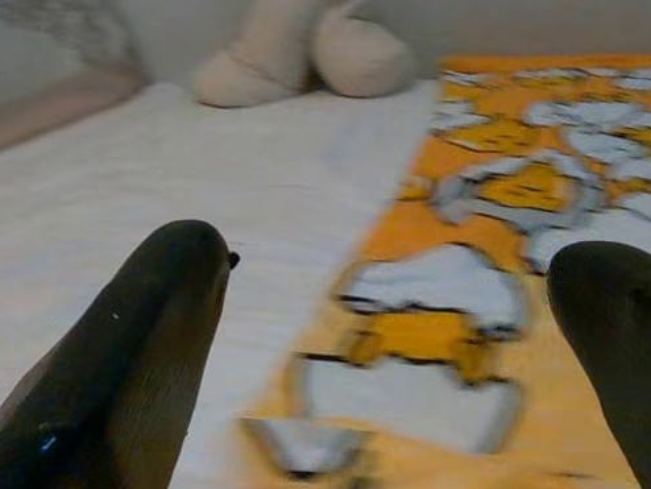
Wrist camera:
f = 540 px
[request] What is the depth separation between pixel x=187, y=284 and pixel x=413, y=471, the farther of the two?
[reply] approx. 16.0 centimetres
[request] Judge whether pixel x=626, y=328 lies more than 20 centimetres away from the camera.
[reply] no
[request] Please compare pixel x=502, y=403 and pixel x=165, y=293 and say which is nearer to the camera.
[reply] pixel x=165, y=293
[request] is pixel x=241, y=394 nearer to camera compared to pixel x=270, y=251
[reply] yes
[request] Work out how far pixel x=626, y=328 is from pixel x=187, y=284.
[reply] approx. 6.7 centimetres
